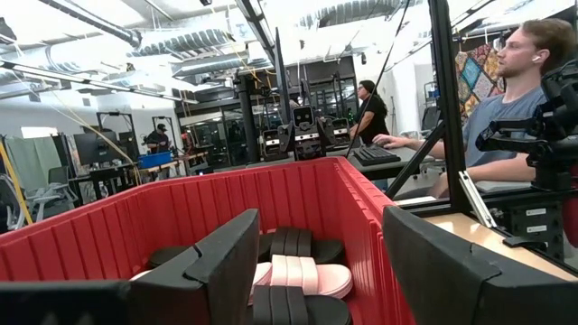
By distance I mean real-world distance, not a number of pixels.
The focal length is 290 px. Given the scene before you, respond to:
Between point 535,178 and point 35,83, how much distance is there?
6.672 meters

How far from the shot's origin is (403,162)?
120.3 centimetres

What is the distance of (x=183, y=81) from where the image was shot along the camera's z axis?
5.919 metres

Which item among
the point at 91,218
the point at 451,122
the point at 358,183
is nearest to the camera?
the point at 358,183

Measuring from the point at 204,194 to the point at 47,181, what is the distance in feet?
19.336

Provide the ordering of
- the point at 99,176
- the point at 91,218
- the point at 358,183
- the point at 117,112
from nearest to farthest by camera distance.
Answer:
the point at 358,183 < the point at 91,218 < the point at 99,176 < the point at 117,112

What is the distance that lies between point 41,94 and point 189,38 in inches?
116.87

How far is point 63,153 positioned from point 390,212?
651.9 centimetres

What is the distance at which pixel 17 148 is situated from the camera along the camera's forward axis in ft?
15.503

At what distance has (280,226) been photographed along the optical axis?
63.5cm

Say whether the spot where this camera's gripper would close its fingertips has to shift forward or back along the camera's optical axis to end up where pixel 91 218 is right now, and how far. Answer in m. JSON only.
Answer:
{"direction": "forward", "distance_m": 0.342}

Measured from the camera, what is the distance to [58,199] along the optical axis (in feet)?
13.776

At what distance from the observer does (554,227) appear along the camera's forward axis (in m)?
0.728

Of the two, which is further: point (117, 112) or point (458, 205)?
point (117, 112)

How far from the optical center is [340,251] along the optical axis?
1.751 feet

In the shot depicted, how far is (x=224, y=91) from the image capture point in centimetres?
610.3

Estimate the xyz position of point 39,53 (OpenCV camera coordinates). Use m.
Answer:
(-3.682, -1.635, 4.226)

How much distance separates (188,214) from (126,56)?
16.591ft

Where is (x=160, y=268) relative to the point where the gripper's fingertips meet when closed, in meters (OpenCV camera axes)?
(-0.038, 0.003, -0.047)

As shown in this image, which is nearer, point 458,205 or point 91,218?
point 91,218

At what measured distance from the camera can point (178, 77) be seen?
5772mm

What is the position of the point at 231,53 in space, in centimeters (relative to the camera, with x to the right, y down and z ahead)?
(-112.5, -210.9, 549.5)

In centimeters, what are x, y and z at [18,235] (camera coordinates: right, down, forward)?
(-33.3, 8.5, 35.3)

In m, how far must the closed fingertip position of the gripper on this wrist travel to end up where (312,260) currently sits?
0.407

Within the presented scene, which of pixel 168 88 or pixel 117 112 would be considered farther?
pixel 168 88

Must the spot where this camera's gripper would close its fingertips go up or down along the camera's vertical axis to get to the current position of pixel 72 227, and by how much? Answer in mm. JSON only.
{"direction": "down", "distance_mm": 71}

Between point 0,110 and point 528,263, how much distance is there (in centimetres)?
684.1
